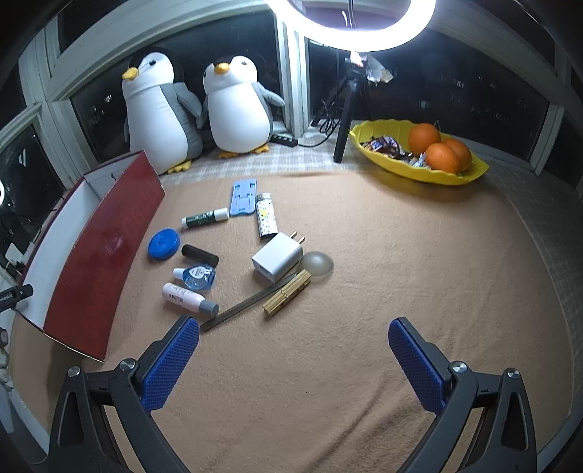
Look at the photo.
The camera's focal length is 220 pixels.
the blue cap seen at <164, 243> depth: 27.4 centimeters.
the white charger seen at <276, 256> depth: 23.9 centimeters.
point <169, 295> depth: 22.1 centimeters.
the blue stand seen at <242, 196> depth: 32.8 centimeters.
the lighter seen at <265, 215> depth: 29.4 centimeters.
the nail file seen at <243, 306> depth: 22.8 centimeters.
